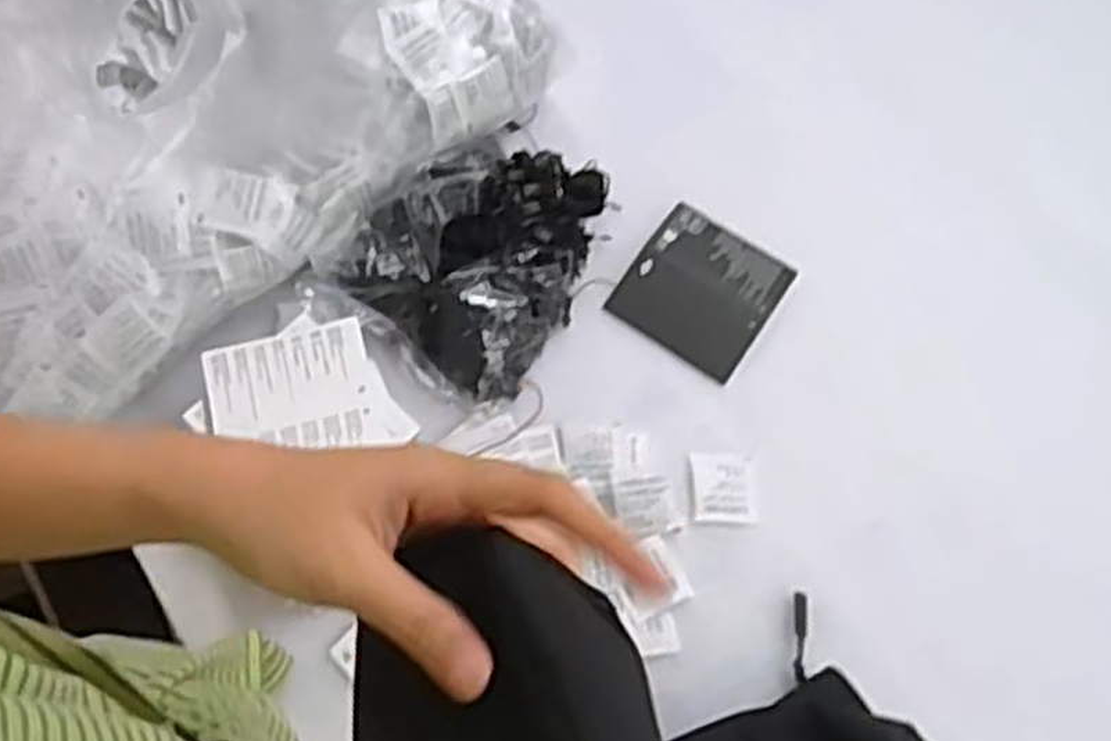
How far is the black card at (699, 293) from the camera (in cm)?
66.7
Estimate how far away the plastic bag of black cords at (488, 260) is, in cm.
65.5
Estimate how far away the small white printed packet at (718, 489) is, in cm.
61.2
